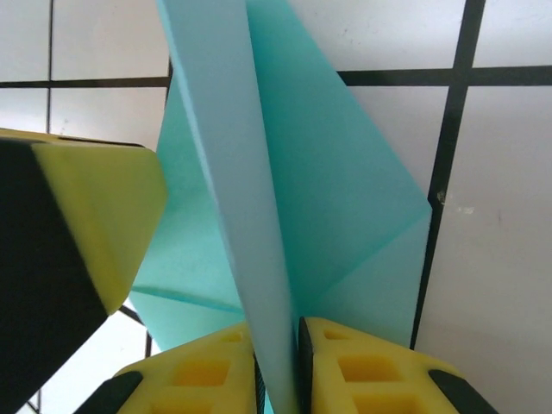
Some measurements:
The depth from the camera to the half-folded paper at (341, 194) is 8.6cm.
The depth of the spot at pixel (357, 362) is 7.0cm.
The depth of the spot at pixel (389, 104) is 8.6cm.
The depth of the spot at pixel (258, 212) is 7.0cm.
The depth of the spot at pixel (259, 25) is 9.4cm.
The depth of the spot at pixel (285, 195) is 9.1cm.
